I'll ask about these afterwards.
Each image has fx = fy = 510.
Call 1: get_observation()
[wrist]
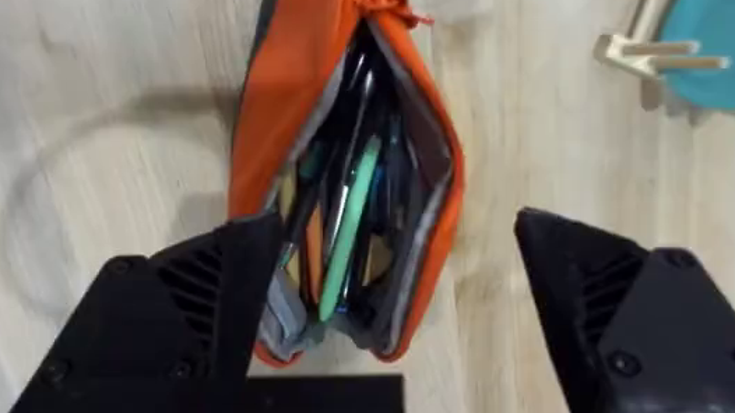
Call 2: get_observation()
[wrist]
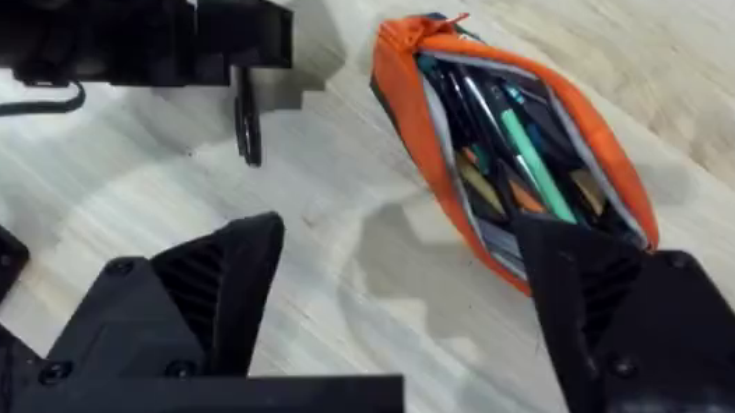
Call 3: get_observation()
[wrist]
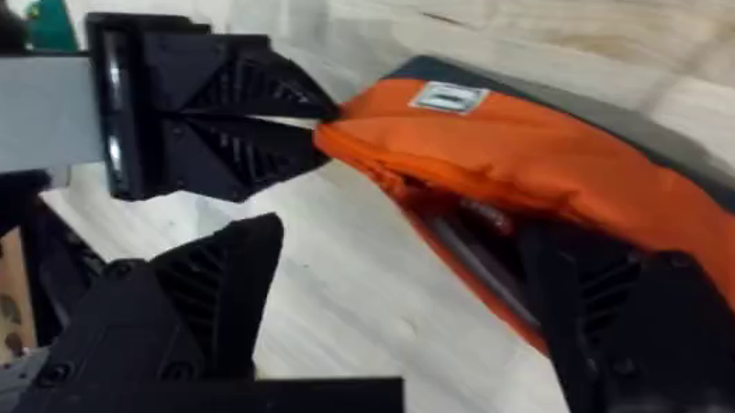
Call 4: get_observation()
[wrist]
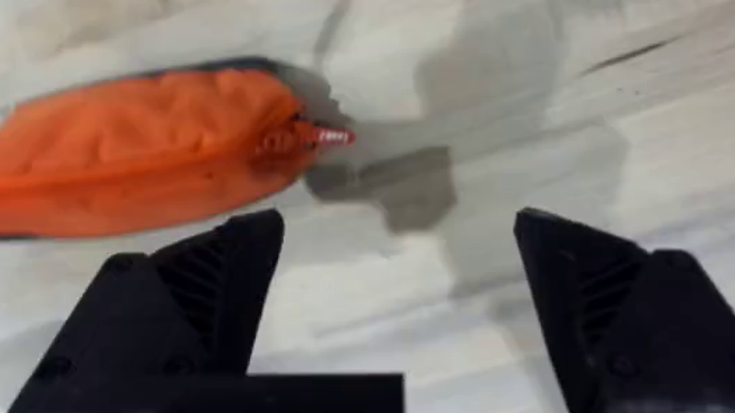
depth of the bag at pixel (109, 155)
23.4 centimeters
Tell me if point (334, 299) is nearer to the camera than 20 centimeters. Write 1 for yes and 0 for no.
0
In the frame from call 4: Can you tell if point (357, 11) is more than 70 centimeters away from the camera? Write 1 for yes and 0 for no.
0
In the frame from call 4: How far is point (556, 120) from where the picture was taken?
29.8 centimeters
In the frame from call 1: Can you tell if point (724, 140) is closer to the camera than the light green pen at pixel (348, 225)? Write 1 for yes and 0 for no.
0
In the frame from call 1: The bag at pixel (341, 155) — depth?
28.3 centimeters
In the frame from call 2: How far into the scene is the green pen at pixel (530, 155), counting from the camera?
33.6 centimeters
